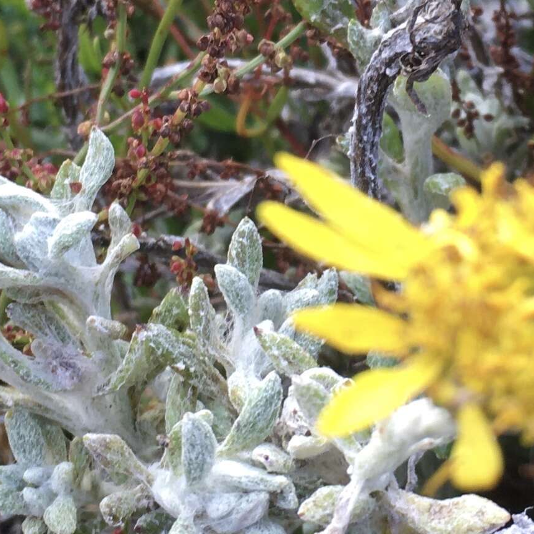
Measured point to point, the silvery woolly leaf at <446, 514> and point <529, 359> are 1 in apart.
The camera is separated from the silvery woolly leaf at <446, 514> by 5 in.
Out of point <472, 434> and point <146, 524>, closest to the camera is point <472, 434>.
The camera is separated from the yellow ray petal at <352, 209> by 4 in.
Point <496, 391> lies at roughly 4 in from the camera.
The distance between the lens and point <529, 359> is 4 in.
